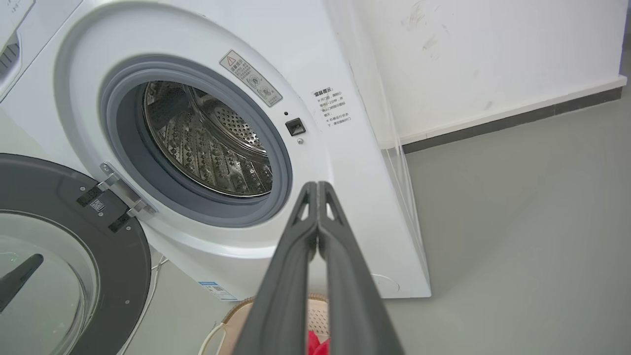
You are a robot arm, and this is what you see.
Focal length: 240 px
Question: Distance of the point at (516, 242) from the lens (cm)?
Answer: 54.1 cm.

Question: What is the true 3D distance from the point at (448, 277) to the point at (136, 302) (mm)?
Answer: 694 mm.

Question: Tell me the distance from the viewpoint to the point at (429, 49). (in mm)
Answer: 749 mm.

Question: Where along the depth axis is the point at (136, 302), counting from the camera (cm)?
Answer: 50.3 cm.

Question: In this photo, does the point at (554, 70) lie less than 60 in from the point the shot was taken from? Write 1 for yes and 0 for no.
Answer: 1

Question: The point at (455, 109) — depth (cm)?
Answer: 83.9 cm.

